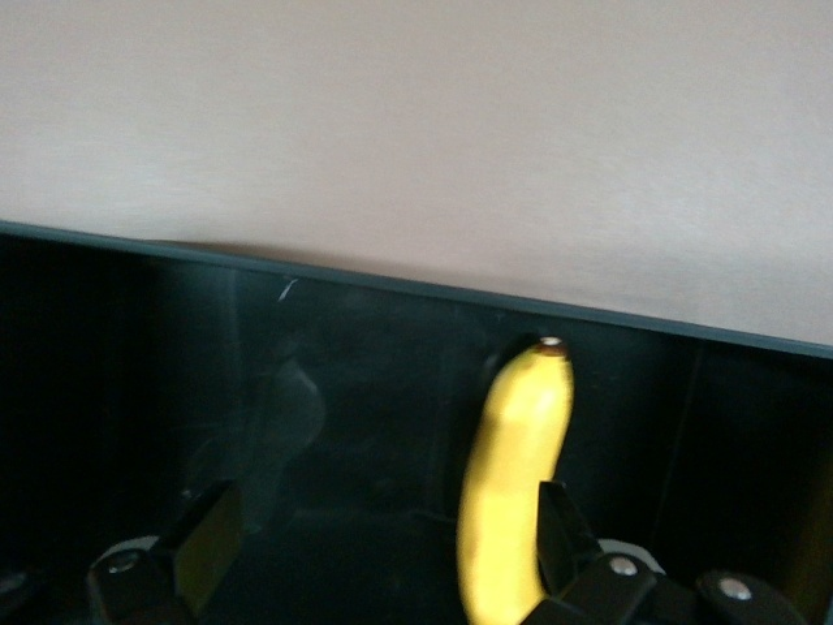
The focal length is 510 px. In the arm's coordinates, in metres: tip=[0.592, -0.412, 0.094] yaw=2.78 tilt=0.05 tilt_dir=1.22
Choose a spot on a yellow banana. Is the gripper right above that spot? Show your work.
Yellow banana: at (514, 481)
Going straight down, the gripper lands at: (400, 410)
Gap right in the picture ≈ 0.052 m
Gap up in the picture ≈ -0.022 m
Picture right, in the arm's axes = (cos(yaw), sin(yaw)) = (cos(2.78), sin(2.78)) = (-0.935, 0.354)
Picture up, in the arm's axes = (-sin(yaw), cos(yaw)) = (-0.354, -0.935)
Move = gap right × picture right + gap up × picture up = 0.052 × (-0.935, 0.354) + (-0.022) × (-0.354, -0.935) = (-0.041, 0.039) m
New position = tip + move = (0.592, -0.412) + (-0.041, 0.039) = (0.551, -0.373) m
Length of the move = √((-0.041)² + 0.039²) = 0.057 m
Lined up (within 0.02 m)? 0.057 ≥ 0.02, so no
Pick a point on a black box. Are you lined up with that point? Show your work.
Black box: at (260, 391)
Going straight down, the gripper lands at: (400, 410)
Gap right in the picture ≈ -0.073 m
Gap up in the picture ≈ 0.012 m
Picture right, in the arm's axes = (cos(yaw), sin(yaw)) = (cos(2.78), sin(2.78)) = (-0.935, 0.354)
Picture up, in the arm's axes = (-sin(yaw), cos(yaw)) = (-0.354, -0.935)
Move = gap right × picture right + gap up × picture up = -0.073 × (-0.935, 0.354) + 0.012 × (-0.354, -0.935) = (0.064, -0.037) m
New position = tip + move = (0.592, -0.412) + (0.064, -0.037) = (0.656, -0.449) m
Length of the move = √(0.064² + (-0.037)²) = 0.074 m
Lined up (within 0.02 m)? 0.074 ≥ 0.02, so no
